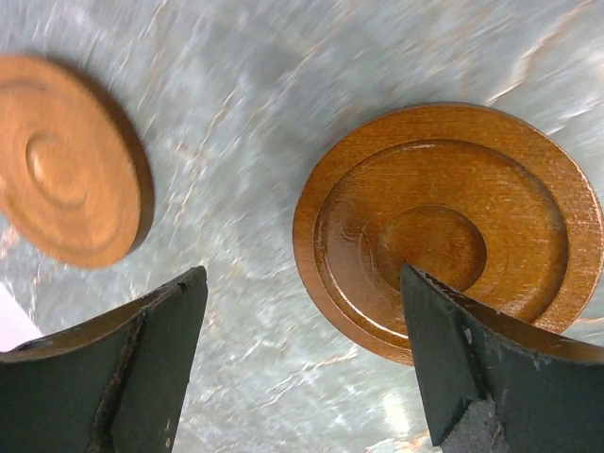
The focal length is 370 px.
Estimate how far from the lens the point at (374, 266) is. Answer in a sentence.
From the lens, the point at (374, 266) is about 6.1 inches away.
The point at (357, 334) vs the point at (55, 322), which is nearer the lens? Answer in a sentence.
Out of the point at (357, 334) and the point at (55, 322), closest to the camera is the point at (357, 334).
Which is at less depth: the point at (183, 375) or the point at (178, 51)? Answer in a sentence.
The nearer to the camera, of the point at (183, 375) and the point at (178, 51), is the point at (183, 375).
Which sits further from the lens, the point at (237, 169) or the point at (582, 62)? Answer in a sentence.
Depth comparison of the point at (582, 62) and the point at (237, 169): the farther is the point at (237, 169).
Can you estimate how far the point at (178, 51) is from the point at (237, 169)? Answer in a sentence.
The estimated distance from the point at (178, 51) to the point at (237, 169) is 2.1 inches.
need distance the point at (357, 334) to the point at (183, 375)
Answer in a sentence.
The distance of the point at (357, 334) from the point at (183, 375) is about 3.1 inches.
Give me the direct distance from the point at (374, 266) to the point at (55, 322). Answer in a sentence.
The actual distance between the point at (374, 266) and the point at (55, 322) is close to 9.4 inches.
